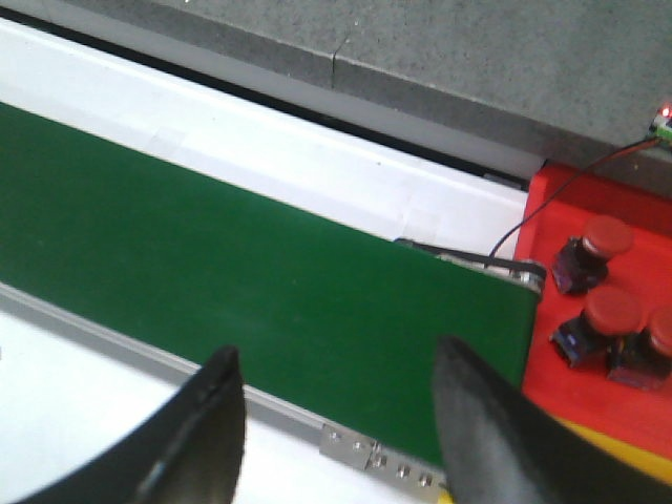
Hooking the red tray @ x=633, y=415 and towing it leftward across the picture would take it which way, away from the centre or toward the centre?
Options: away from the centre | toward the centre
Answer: toward the centre
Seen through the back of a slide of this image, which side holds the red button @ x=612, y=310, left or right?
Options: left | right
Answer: left
